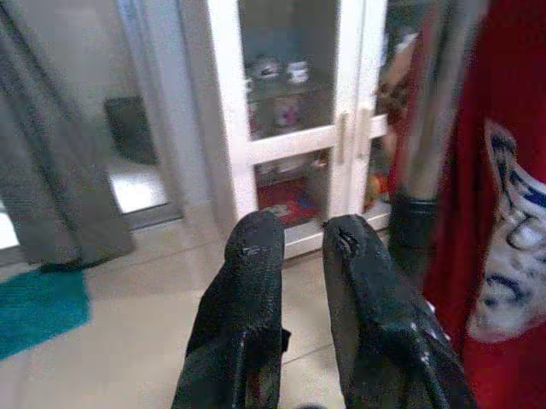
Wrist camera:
what is distance of the point at (81, 334) to the camera
Say it as you would aloud.
=> ninety-five centimetres
Estimate the camera's range to the point at (300, 24). Say it as you would aloud.
=> eighty centimetres
distance camera the point at (361, 76)
Say it as you would aloud.
=> eighty-five centimetres
